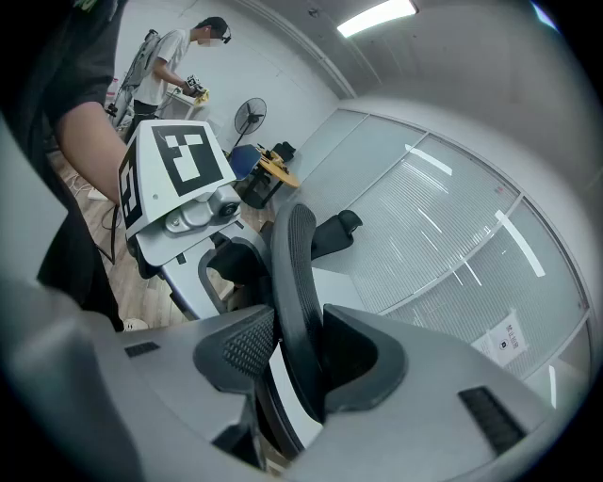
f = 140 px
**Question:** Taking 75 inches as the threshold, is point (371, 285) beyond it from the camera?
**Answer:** no

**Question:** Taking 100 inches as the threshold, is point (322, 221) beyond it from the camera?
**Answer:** no

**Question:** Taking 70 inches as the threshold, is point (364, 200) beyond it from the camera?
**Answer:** no

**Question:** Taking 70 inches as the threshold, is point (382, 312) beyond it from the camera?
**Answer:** no

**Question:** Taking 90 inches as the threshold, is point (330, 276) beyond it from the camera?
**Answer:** no

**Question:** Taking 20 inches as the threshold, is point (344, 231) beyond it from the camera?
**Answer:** yes

